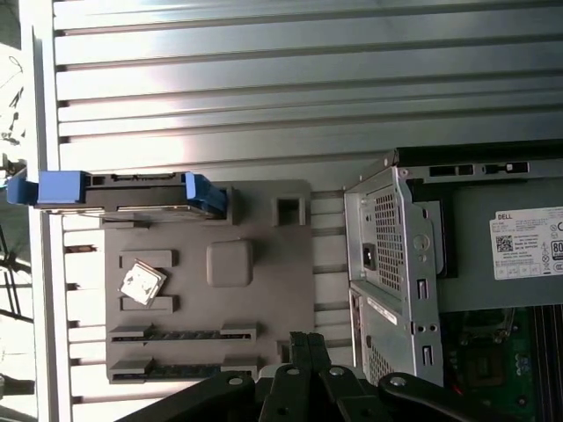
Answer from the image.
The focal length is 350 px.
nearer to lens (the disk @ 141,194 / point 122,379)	disk @ 141,194
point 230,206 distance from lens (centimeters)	33.1
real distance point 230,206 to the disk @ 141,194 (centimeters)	12.0
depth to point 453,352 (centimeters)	34.8
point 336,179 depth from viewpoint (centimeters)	37.7
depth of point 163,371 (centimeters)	35.0
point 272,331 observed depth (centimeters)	36.5
